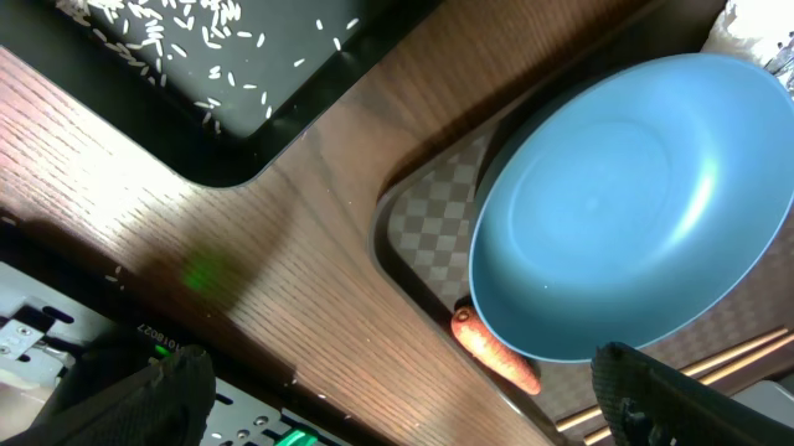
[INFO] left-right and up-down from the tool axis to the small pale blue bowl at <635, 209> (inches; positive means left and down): -6.4, +1.6
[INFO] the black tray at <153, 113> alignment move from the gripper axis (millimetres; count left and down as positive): +113, -37
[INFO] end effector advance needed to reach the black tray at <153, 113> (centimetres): 11.7
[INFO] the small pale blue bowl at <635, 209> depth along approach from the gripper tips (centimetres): 18.1
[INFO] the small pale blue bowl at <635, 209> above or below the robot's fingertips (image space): above
